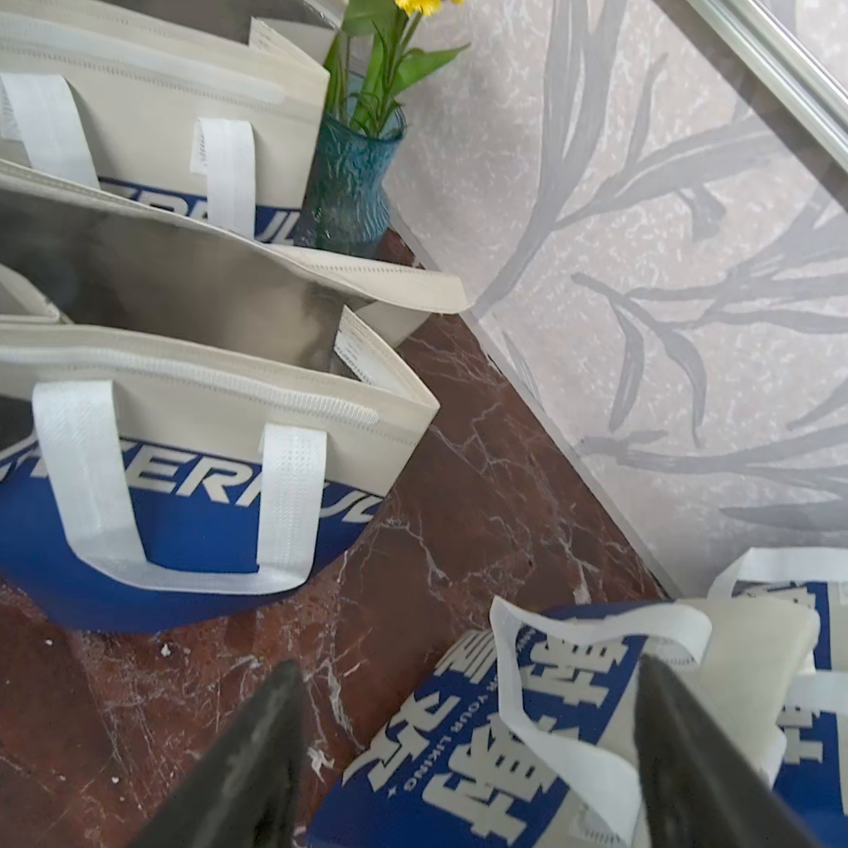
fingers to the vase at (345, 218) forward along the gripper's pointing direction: 42.7 cm
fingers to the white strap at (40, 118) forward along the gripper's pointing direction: 22.1 cm
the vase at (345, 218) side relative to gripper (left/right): Left
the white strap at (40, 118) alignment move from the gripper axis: Left: 20.5 cm; up: 6.6 cm
